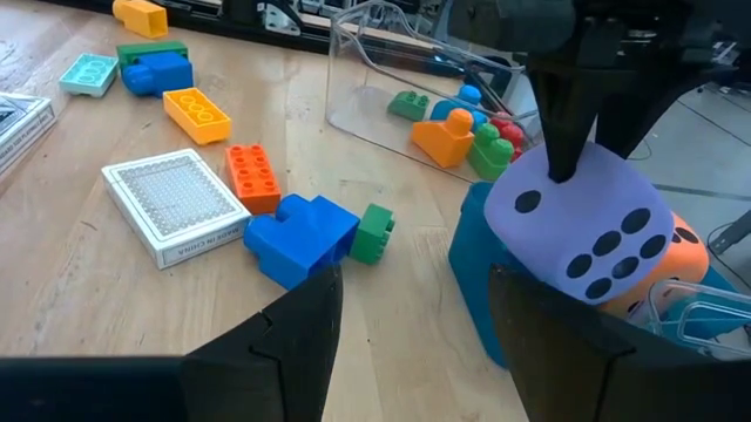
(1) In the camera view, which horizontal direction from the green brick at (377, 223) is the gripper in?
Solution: right
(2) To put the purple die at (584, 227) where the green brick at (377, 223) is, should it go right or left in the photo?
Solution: left
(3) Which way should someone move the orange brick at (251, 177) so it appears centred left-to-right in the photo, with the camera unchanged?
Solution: right
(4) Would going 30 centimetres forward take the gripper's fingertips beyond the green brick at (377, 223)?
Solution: Yes.
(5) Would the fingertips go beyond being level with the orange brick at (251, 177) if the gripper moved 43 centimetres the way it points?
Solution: Yes.
